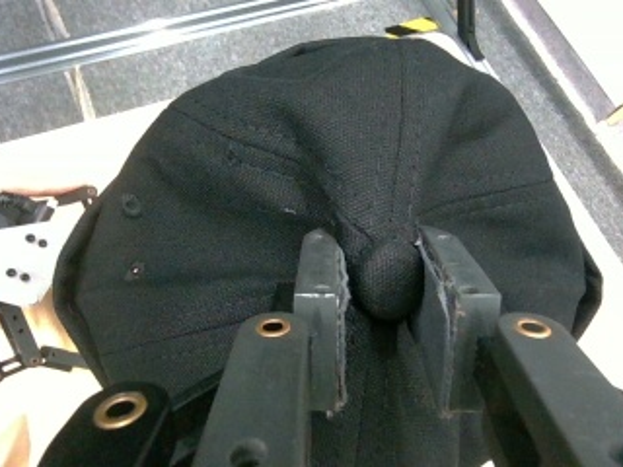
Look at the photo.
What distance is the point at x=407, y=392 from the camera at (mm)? Depth: 100 millimeters.
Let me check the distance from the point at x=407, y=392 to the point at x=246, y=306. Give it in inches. They're about 1.8 inches apart.
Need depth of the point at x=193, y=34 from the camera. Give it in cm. It's roughly 124.5 centimeters from the lens.
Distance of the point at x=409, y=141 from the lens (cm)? 11.1 centimeters.
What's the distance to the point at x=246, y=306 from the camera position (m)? Maybe 0.115 meters.
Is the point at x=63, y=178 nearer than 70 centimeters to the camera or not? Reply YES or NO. YES
